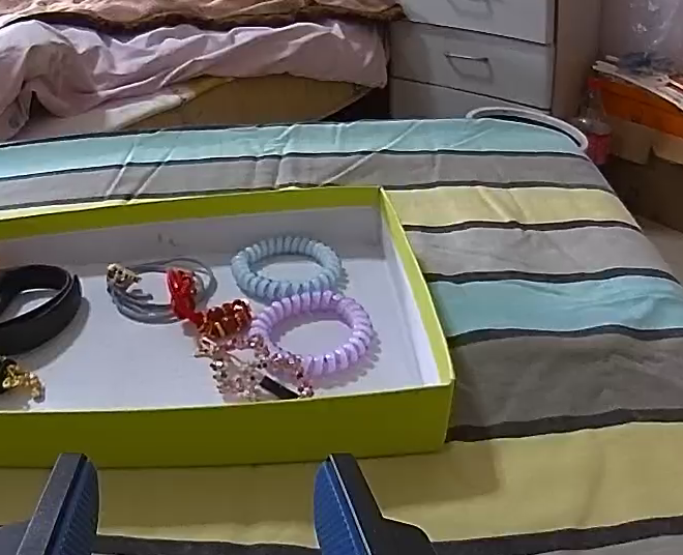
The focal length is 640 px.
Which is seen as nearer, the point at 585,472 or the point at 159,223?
the point at 585,472

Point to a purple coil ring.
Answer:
[317,330]

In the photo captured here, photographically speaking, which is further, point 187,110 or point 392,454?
point 187,110

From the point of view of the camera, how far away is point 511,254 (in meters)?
0.336

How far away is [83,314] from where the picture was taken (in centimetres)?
29.1

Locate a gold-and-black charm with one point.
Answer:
(0, 381)

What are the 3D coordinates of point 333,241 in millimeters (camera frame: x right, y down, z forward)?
(-4, -19, 338)

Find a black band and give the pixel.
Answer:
[18, 303]

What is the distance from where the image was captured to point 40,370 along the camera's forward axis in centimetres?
25.6

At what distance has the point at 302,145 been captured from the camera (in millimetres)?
461

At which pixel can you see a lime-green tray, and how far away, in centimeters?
[122, 435], 20.3 centimeters

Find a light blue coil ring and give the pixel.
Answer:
(285,267)

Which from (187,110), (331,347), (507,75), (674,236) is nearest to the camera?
(331,347)

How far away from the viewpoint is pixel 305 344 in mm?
275

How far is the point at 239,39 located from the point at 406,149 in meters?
0.760

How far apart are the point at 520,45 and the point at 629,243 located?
987mm

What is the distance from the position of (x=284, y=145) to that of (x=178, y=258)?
16.9 cm

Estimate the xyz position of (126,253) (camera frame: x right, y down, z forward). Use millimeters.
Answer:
(-115, -14, 330)

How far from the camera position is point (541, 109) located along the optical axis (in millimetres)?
1256

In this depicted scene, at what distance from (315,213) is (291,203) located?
1.4cm

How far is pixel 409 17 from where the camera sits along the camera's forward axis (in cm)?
130.4

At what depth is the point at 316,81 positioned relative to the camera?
1.249 m
